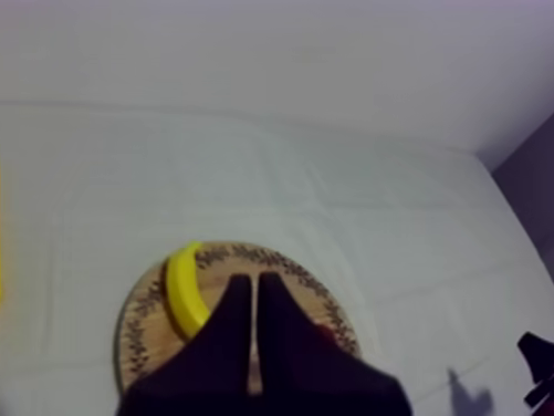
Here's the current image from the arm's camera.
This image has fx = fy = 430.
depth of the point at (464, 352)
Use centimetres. 69.0 centimetres
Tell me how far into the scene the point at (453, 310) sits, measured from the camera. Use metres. 0.751 metres
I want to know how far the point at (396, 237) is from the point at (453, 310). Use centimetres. 18.3 centimetres
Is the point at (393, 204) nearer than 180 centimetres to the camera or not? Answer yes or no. yes
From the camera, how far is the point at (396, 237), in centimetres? 81.0 centimetres
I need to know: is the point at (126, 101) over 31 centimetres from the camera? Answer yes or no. yes
